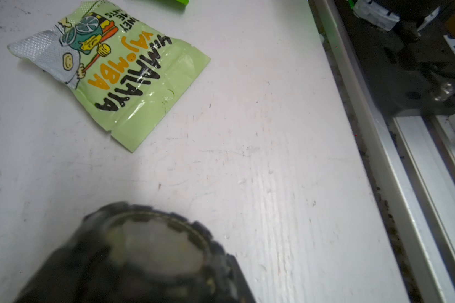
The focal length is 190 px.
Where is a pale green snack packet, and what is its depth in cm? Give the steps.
Position in the image: (127, 69)
Endpoints: (65, 17), (172, 106)
Span in pixels = √((172 − 65)² + (106 − 17)²) = 139 px
Physical span ≈ 10.0 cm
Distance from the camera = focal length × physical span / span in pixels = 190 × 10.0 / 139 = 13.7 cm
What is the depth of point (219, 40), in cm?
15.4
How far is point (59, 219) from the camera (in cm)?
10.7
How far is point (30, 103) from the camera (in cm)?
12.9
